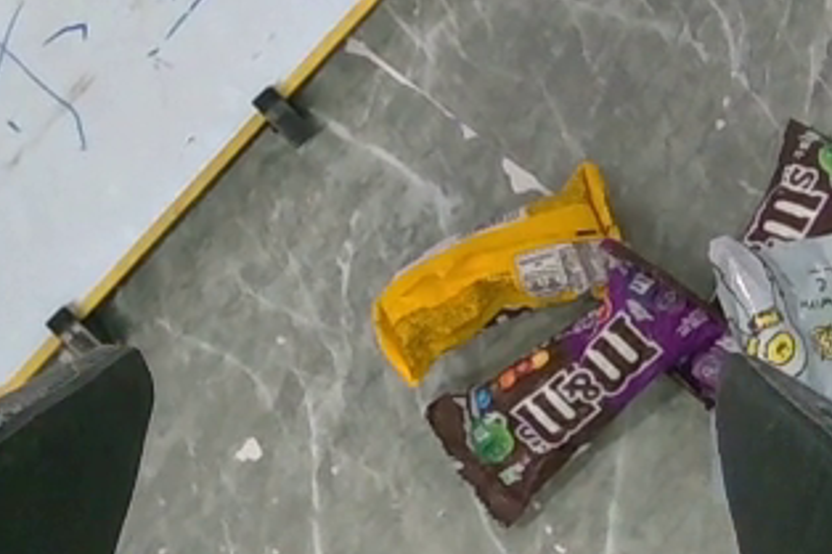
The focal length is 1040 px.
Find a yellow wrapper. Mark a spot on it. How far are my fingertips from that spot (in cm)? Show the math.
Where the fingertips would meet: at (478, 382), depth ≈ 14.9 cm
Yellow wrapper: at (533, 258), depth ≈ 42.3 cm
Ahead = object depth - fingertip depth = 42.3 - 14.9 = 27.4 cm
Right of the fingertips ≈ 2.5 cm
Down from the fingertips ≈ -1.6 cm
Straight-line distance = √(ahead² + right² + down²) = √(27.4² + 2.5² + (-1.6)²) = 27.6 cm
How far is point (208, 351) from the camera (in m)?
0.51
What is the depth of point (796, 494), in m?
0.11
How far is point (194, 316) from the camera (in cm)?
51.8
